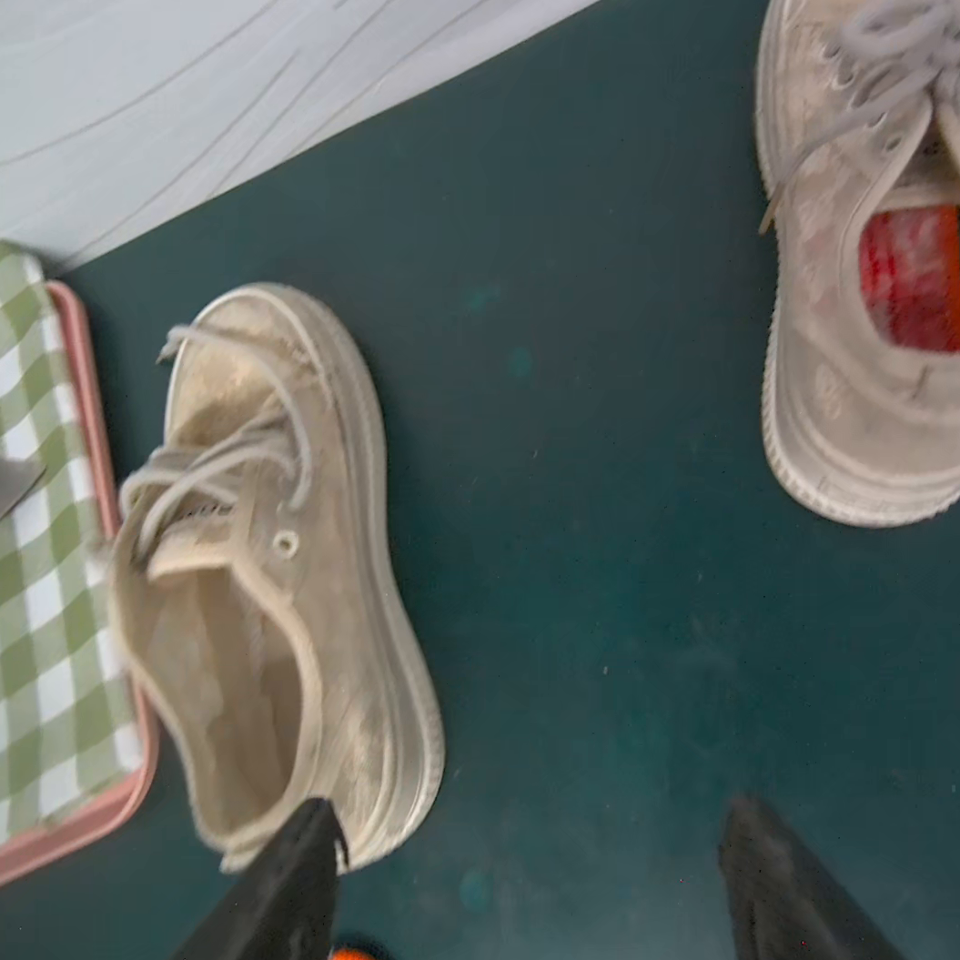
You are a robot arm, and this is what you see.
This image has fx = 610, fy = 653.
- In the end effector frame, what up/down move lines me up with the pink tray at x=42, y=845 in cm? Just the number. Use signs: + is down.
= 20.1
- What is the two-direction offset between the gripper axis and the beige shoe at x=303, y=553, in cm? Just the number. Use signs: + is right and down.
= [-7.7, 3.2]
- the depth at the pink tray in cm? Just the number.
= 31.0
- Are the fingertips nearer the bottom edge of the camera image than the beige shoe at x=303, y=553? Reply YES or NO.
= YES.
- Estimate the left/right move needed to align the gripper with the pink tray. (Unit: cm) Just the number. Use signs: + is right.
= -23.9
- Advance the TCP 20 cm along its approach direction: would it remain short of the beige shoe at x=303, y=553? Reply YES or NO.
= NO.
